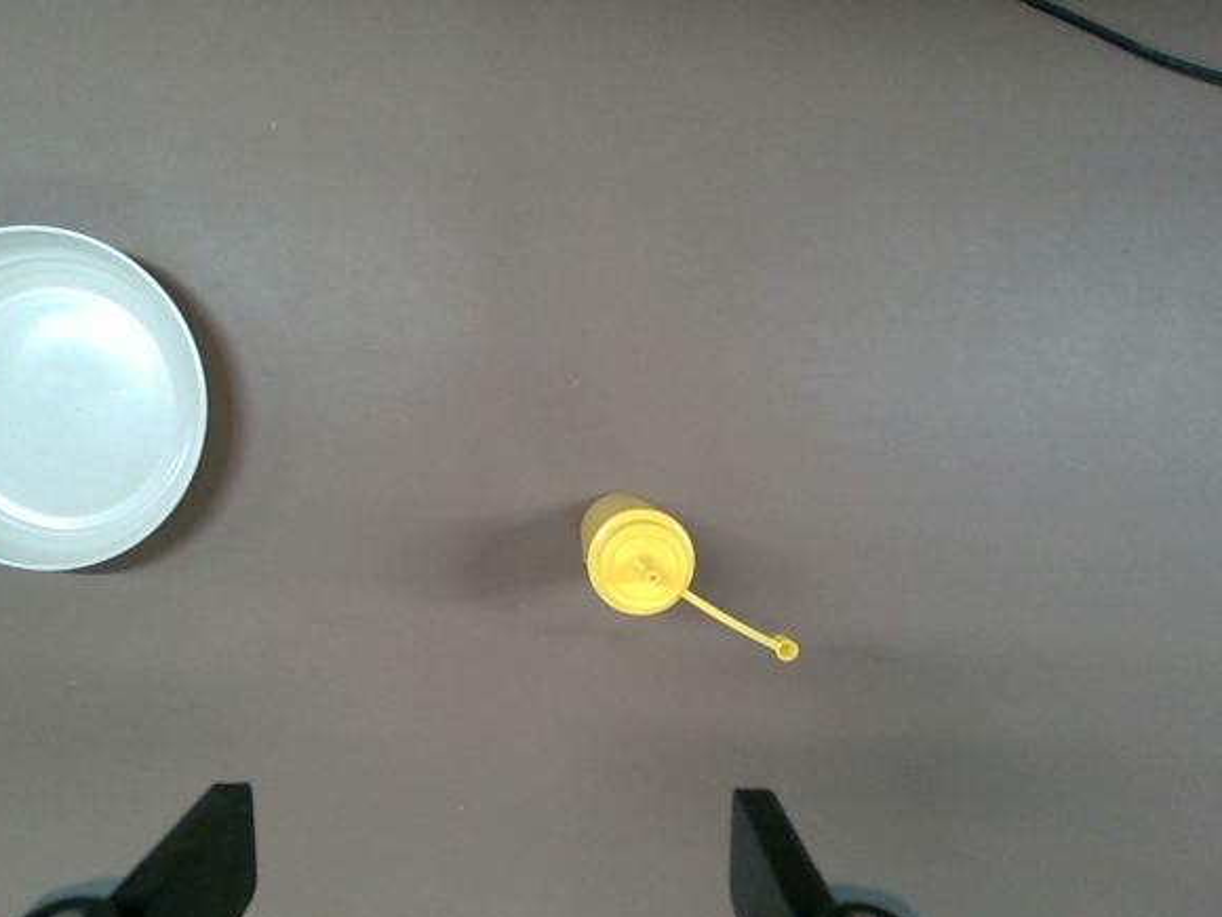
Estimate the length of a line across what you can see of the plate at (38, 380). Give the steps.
Actual size ≈ 19.8 cm
Opposite edges: (40, 226), (40, 568)
Size in pixels = 568 − 226 = 342 px
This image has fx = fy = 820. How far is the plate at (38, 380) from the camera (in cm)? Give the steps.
Distance from the camera = focal length × actual size ÷ size in pixels = 820 × 19.8 ÷ 342 = 47.5 cm
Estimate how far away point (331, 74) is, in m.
0.48
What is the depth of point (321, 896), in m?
0.52
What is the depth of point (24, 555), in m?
0.48
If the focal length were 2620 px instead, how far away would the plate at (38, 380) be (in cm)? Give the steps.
Distance from the camera = focal length × actual size ÷ size in pixels = 2620 × 19.8 ÷ 342 = 151.7 cm
